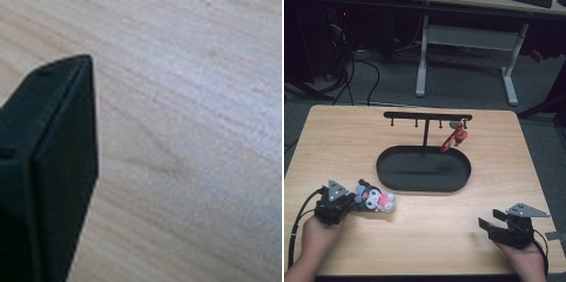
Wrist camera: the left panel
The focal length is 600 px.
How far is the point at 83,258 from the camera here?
0.136 meters

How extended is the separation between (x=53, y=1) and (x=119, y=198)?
6.8 cm

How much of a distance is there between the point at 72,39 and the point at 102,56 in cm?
1.1

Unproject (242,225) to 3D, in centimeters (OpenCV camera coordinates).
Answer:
(2.2, 1.8, 13.0)

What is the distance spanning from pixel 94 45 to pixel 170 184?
0.159 feet

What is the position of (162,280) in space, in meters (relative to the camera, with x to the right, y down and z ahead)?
(0.005, 0.029, 0.129)

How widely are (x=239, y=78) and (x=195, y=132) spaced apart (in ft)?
0.060

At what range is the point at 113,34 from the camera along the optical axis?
164 millimetres

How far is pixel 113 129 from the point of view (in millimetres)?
150

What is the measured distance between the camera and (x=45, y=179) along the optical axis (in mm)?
75

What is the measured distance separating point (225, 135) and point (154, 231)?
0.028 m

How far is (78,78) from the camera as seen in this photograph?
0.096 m

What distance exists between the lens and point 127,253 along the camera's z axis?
0.440 ft

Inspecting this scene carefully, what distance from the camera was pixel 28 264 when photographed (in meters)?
0.076

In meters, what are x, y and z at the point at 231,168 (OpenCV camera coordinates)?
(0.021, 0.006, 0.137)

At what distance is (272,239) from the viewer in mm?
127

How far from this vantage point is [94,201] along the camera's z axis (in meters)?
0.142
